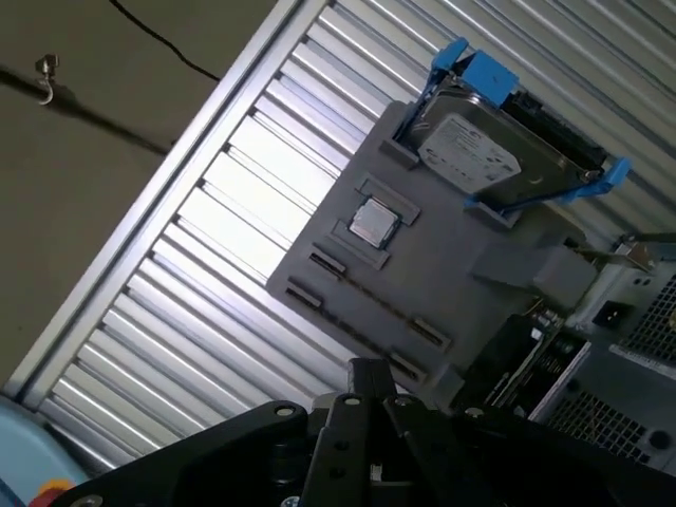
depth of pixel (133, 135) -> around 112.7 centimeters
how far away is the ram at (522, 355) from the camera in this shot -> around 30.3 centimeters
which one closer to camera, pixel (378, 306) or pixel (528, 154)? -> pixel (528, 154)
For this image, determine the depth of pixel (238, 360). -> around 38.0 centimeters
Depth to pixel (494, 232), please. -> around 37.1 centimeters
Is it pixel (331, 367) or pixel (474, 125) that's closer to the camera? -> pixel (474, 125)
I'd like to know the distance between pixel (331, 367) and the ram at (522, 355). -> around 16.3 centimeters
